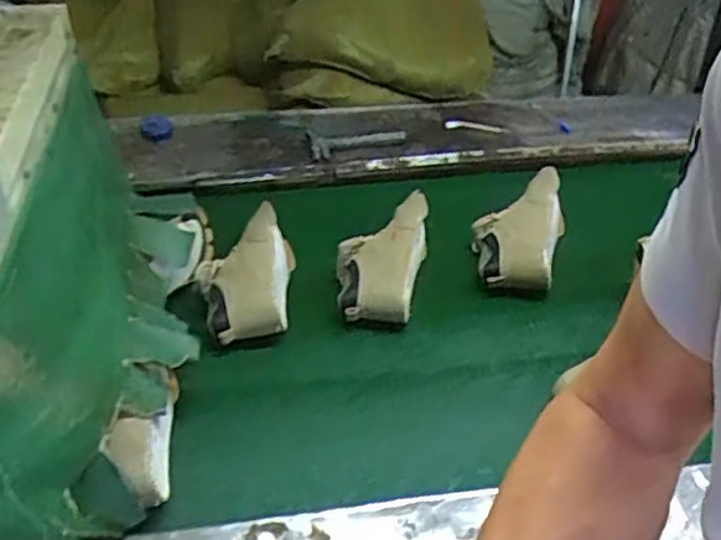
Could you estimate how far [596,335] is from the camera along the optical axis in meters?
1.170

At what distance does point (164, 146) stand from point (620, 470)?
1323 millimetres

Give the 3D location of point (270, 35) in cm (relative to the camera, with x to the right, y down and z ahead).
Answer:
(-27.7, -72.4, 228.4)

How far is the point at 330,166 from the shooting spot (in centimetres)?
143.6

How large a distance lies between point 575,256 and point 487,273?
16.4 centimetres

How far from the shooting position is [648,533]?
420mm

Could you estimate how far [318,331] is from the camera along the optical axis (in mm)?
1160

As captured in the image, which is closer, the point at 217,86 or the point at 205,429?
the point at 205,429

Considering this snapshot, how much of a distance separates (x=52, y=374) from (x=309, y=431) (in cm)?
35.2

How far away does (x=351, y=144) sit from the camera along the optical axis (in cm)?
146.9

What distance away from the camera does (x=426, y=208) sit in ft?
4.100

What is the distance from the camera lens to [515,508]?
414 mm

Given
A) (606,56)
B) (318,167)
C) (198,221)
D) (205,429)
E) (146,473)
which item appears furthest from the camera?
(606,56)

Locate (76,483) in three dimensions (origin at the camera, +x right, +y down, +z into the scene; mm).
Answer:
(-320, 241, 835)

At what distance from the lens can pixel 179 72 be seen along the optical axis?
2331 millimetres

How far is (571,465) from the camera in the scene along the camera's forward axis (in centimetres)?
42.2

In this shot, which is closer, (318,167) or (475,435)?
(475,435)

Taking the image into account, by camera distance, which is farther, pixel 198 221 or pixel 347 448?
pixel 198 221

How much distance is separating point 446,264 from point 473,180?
224 millimetres

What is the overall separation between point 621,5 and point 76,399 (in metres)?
2.130

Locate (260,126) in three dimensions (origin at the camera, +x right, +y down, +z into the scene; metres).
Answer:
(-0.206, -0.296, 1.532)

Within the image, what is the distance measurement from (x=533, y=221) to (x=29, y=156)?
79.8cm

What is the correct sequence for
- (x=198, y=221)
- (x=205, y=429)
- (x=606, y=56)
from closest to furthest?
(x=205, y=429) → (x=198, y=221) → (x=606, y=56)
